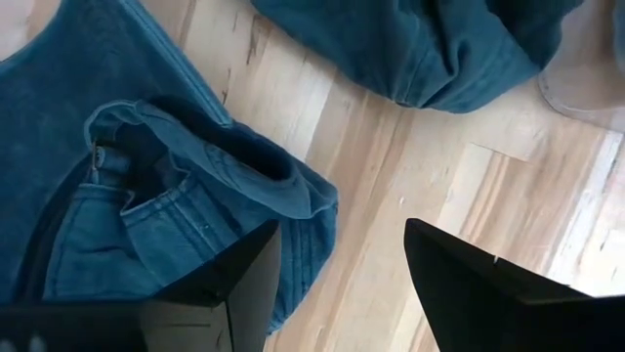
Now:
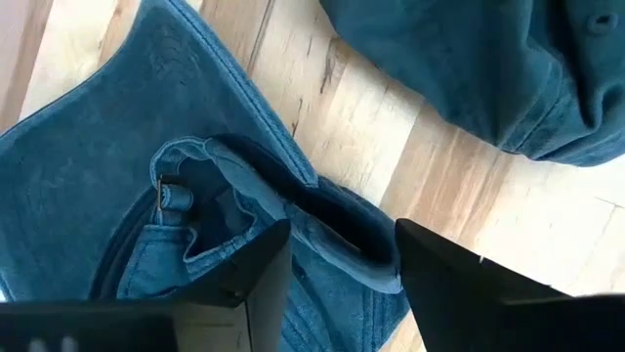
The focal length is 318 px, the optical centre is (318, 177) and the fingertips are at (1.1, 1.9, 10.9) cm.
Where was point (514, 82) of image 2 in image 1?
[393, 40]
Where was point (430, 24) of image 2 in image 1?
out of view
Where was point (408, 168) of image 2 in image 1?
[327, 128]
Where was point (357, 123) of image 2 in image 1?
[281, 90]
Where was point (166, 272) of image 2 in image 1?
[103, 228]
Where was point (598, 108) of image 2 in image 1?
[455, 59]
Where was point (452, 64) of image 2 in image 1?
[352, 31]
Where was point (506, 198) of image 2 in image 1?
[410, 149]
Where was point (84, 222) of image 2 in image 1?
[17, 190]
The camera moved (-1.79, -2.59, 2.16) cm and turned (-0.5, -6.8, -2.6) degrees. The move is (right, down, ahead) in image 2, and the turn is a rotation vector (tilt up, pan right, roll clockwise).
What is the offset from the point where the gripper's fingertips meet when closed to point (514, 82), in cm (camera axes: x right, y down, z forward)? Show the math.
Match in image 1: (393, 40)
Lens distortion: small
With the camera's turn undone = (393, 40) rotated by (0.5, 6.8, 2.6) degrees = (441, 36)
Shift in x = 441 − 514 = -73 px
Pixels from centre = 441 − 318 = 123 px
Depth = (focal length × move right − pixels from centre × move ahead) ÷ shift = (318 × (-1.79) − 123 × 2.16) ÷ (-73) = (-569.22 − 265.68) ÷ (-73) = -834.9 ÷ (-73) = 11.4 cm
Right of the camera = (x − centre x) × depth ÷ focal length = (514 − 318) × 11.4 ÷ 318 = 7.0 cm
Down from the camera = (y − centre y) × depth ÷ focal length = (82 − 177) × 11.4 ÷ 318 = -3.4 cm
From the fingertips = (right, down, depth) − fingertips = (7.0, -3.4, 11.4) − (1.1, 1.9, 10.9) = (5.9, -5.3, 0.5) cm
Between the fingers? no
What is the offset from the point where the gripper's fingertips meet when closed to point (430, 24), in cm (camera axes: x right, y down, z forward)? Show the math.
Match in image 1: out of view, so can't triangulate
Depth by eye ≈ 12.9 cm
Right of the camera = (x − centre x) × depth ÷ focal length = (430 − 318) × 12.9 ÷ 318 = 4.5 cm
Down from the camera = (y − centre y) × depth ÷ focal length = (24 − 177) × 12.9 ÷ 318 = -6.2 cm
From the fingertips = (right, down, depth) − fingertips = (4.5, -6.2, 12.9) − (1.1, 1.9, 10.9) = (3.4, -8.1, 2.0) cm
Between the fingers? no
